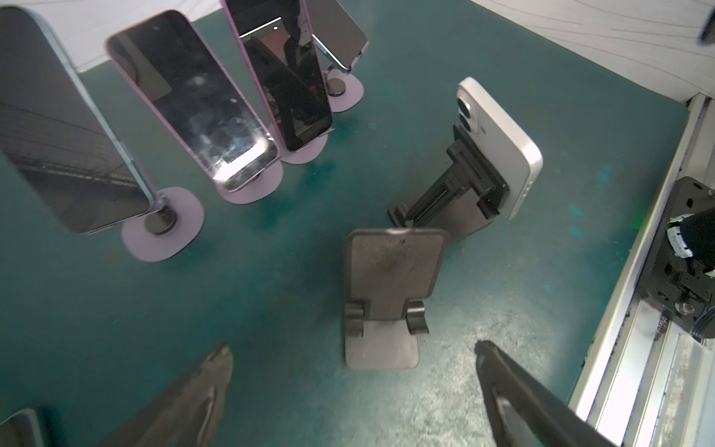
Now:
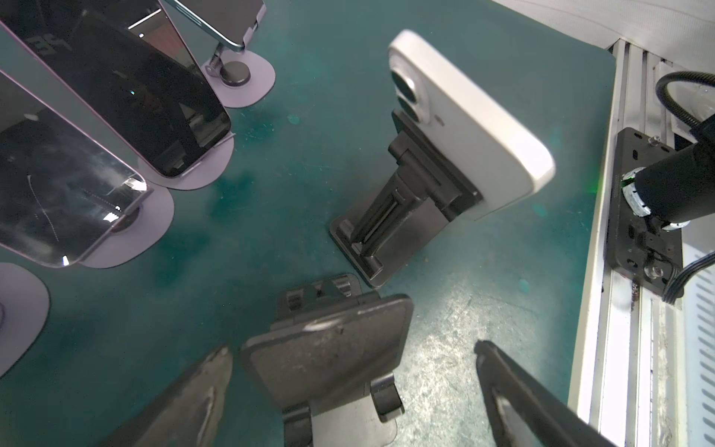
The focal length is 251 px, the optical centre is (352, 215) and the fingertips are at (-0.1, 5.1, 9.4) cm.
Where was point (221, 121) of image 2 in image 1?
[326, 119]
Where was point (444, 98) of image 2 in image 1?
[485, 115]
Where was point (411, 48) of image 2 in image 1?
[470, 86]
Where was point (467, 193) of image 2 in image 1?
[498, 186]
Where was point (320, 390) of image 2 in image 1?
[377, 292]
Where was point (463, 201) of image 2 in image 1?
[496, 195]
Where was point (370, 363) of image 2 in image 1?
[413, 282]
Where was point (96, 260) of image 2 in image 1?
[233, 198]
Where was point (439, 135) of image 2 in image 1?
[482, 140]
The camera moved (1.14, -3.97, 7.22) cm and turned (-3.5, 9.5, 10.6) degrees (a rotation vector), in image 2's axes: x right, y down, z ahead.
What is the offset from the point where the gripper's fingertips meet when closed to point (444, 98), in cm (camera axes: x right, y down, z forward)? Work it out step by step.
Match in image 1: (485, 115)
Lens distortion: small, but non-square pixels can throw off triangulation
Depth: about 8.4 cm
Right of the camera: about 3.1 cm
Down from the camera: about -3.6 cm
From the fingertips = (right, down, depth) - fingertips = (3.1, -3.6, 8.4) - (-0.1, 5.1, 9.4) = (3.2, -8.7, -1.0) cm
Between the fingers? no
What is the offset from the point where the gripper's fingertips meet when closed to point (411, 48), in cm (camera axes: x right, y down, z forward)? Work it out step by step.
Match in image 1: (470, 86)
Lens distortion: small, but non-square pixels can throw off triangulation
Depth: about 8.5 cm
Right of the camera: about 2.0 cm
Down from the camera: about -5.3 cm
From the fingertips = (right, down, depth) - fingertips = (2.0, -5.3, 8.5) - (-0.1, 5.1, 9.4) = (2.1, -10.4, -0.9) cm
Between the fingers? no
